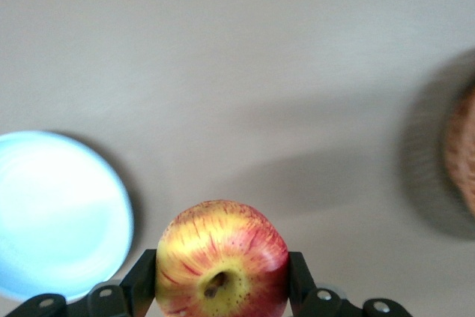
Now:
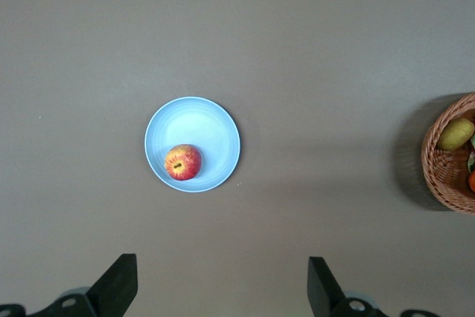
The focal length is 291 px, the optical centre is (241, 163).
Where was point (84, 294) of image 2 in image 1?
on the gripper
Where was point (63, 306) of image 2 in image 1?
on the gripper
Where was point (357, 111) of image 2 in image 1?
[329, 103]
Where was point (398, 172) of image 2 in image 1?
[414, 192]
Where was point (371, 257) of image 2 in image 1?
out of view
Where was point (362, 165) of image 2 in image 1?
[353, 192]
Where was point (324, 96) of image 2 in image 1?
[267, 86]
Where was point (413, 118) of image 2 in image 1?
[425, 97]
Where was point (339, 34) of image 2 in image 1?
out of view
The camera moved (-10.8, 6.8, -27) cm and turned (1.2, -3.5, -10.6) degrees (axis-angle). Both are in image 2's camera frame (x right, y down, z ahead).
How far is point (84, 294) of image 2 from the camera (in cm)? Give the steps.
In image 1: it moves with the camera, so can't triangulate
Estimated depth ~ 10.9 cm
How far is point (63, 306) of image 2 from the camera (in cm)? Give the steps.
In image 1: it moves with the camera, so can't triangulate
Estimated depth ~ 10.1 cm
